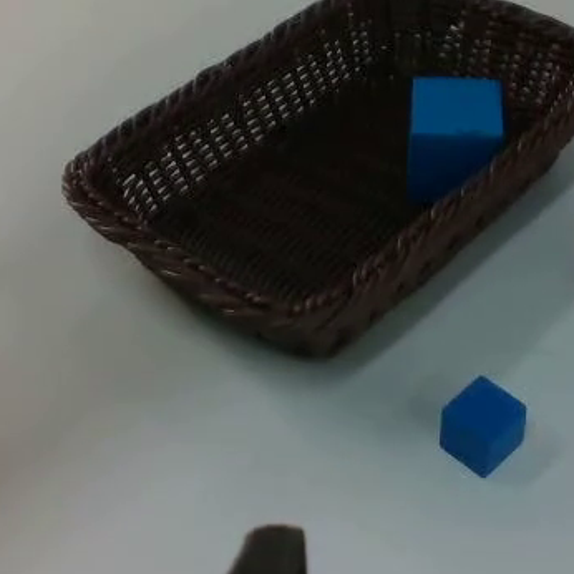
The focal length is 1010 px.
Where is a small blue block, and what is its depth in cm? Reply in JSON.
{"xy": [483, 420], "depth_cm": 46.3}
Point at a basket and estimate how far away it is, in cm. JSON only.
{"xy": [254, 188], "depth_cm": 60.6}
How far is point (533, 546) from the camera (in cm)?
44.9
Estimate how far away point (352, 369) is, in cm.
52.3
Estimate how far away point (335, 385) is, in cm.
51.6
